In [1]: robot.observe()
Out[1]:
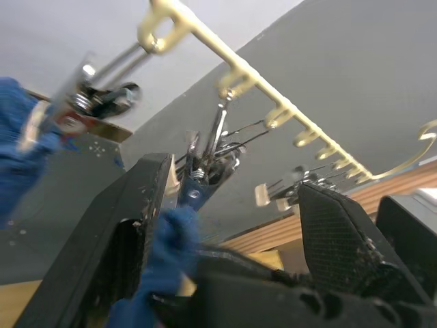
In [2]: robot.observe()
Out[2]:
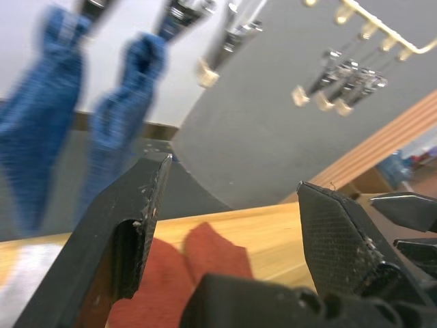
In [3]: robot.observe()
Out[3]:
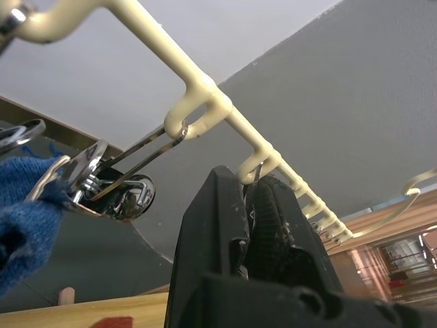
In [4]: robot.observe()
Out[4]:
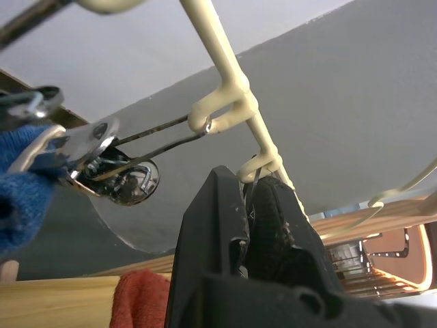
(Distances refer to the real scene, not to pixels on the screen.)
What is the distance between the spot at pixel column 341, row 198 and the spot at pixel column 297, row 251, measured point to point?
Around 59.6cm
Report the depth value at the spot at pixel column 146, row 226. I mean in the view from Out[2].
Around 6.2cm
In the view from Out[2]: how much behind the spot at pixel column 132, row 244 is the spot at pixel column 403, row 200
Around 14.0cm
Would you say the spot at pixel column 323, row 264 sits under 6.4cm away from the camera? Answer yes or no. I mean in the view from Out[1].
No
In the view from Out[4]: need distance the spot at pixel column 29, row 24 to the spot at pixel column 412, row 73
Around 70.9cm
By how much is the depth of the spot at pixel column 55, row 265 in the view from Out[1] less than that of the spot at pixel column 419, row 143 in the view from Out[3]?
46.8cm
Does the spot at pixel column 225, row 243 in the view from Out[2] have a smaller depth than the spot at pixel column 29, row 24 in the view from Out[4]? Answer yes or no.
No
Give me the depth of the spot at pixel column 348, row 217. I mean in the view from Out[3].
Around 50.1cm
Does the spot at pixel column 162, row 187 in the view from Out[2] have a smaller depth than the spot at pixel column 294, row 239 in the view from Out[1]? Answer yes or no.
Yes
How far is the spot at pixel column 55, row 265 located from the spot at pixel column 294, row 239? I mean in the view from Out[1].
Around 53.1cm
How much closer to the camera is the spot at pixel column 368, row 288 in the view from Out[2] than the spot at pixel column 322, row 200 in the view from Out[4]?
56.3cm
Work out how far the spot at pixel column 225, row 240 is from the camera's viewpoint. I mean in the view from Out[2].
Around 34.4cm
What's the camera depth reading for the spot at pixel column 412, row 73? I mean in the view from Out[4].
Around 58.3cm
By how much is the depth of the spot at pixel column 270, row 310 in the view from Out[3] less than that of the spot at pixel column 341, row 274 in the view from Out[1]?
2.7cm
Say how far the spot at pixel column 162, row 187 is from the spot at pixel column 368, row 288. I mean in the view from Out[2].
Around 5.9cm
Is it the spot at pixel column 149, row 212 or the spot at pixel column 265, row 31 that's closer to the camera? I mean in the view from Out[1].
The spot at pixel column 149, row 212
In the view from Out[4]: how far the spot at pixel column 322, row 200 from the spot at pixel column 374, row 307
Around 60.9cm
